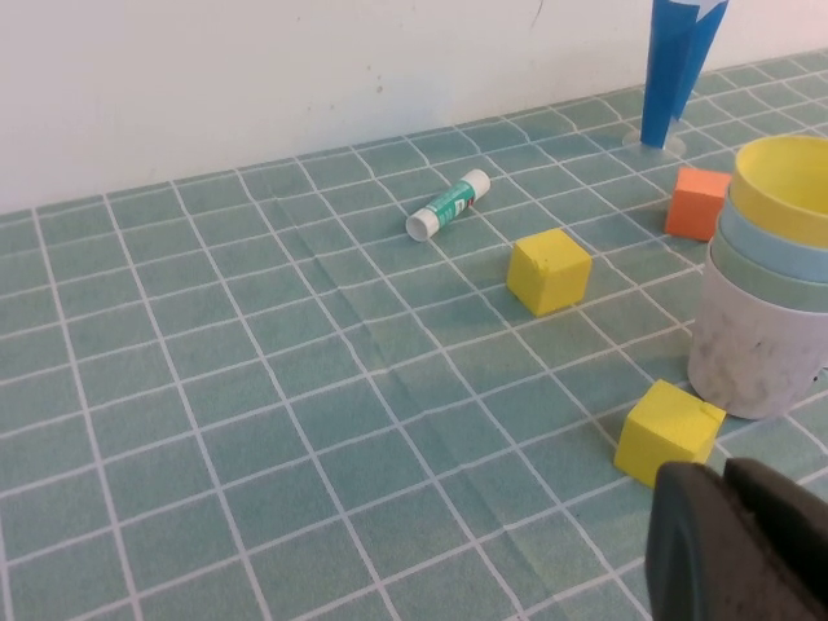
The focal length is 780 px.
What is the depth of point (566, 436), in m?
0.406
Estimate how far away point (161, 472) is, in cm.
37.8
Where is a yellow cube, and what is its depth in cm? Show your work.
Location: (668, 431)
Edge pixels: (643, 482), (690, 393)
Apparent size = √((690 - 643)² + (482 - 393)²) = 101 px
Physical size ≈ 4.9 cm
Depth = focal length × physical size / apparent size = 780 × 4.9 / 101 = 37.8 cm
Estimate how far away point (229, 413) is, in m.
0.410
